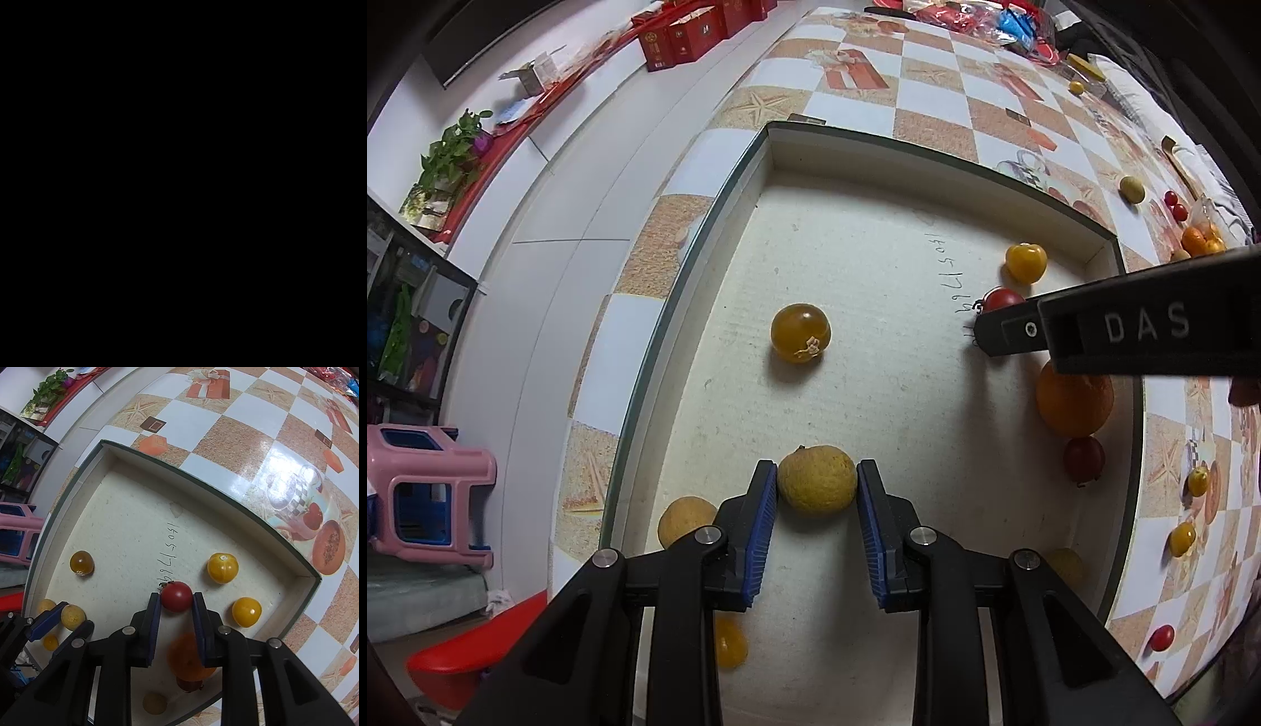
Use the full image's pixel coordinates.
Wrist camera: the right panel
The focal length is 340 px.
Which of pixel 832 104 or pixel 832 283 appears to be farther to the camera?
pixel 832 104

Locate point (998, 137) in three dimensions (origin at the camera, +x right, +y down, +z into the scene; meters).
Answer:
(0.143, -0.192, 0.194)

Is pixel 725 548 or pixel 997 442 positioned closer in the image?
pixel 725 548

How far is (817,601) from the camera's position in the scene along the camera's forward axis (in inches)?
4.67

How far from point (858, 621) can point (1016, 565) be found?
85mm

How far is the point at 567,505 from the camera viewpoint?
0.409 feet

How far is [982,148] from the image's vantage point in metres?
0.19

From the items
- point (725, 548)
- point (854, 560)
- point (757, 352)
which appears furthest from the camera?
point (757, 352)

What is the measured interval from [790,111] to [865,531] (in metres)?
0.26

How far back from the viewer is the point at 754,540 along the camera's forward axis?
0.261 feet

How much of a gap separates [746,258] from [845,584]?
150mm

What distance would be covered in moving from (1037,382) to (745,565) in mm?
137

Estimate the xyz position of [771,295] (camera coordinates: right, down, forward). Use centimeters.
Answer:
(-2.0, -3.8, 15.0)

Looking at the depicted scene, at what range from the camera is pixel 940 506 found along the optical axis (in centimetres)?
12.8

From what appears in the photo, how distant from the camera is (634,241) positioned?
159 millimetres

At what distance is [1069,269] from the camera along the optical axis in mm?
160

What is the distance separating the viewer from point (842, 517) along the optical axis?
0.13 meters
